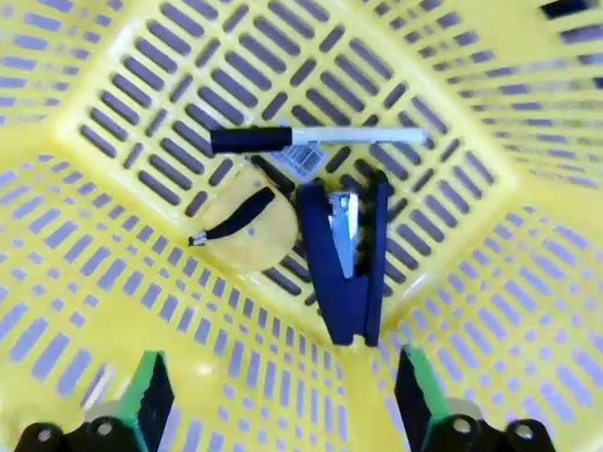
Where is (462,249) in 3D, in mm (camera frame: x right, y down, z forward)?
(115, 16, 286)

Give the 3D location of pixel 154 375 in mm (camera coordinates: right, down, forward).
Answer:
(-44, 45, 116)

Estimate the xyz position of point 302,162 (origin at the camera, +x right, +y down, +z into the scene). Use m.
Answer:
(0.001, -0.040, 0.264)

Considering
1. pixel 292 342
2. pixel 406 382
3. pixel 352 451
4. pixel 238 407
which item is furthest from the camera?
pixel 292 342

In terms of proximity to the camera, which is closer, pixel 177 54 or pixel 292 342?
pixel 177 54

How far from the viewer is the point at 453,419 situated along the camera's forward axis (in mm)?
98

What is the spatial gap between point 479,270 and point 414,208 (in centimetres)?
6.1

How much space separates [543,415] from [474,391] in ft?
0.153

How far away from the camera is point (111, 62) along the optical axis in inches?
9.30

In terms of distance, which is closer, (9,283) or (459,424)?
(459,424)

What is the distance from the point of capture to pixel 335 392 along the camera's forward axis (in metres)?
0.266

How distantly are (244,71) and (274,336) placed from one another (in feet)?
0.558

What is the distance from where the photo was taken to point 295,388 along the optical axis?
0.790ft

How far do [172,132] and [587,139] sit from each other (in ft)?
0.779

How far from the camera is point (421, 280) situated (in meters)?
0.297

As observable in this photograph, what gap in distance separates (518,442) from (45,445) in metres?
0.115

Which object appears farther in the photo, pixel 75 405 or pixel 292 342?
pixel 292 342

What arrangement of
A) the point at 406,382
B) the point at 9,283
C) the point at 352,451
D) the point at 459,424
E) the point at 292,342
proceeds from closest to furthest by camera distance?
the point at 459,424
the point at 406,382
the point at 9,283
the point at 352,451
the point at 292,342

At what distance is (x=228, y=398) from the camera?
196mm

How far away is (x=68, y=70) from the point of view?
212mm

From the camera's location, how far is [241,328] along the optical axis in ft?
0.815

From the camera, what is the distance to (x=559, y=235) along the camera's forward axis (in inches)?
8.67

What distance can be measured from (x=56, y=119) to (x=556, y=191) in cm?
32.6
